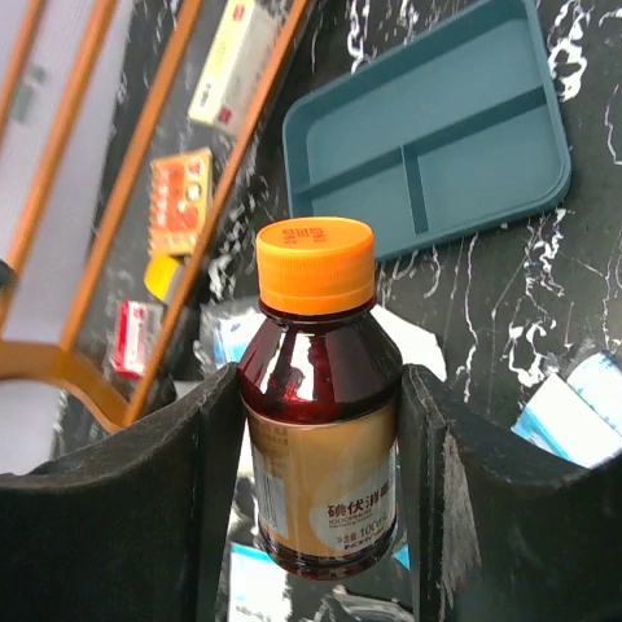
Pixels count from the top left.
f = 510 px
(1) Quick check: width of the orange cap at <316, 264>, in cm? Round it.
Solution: 3
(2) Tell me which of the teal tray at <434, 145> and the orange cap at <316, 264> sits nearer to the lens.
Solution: orange cap
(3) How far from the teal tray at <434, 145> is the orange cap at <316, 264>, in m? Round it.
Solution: 0.29
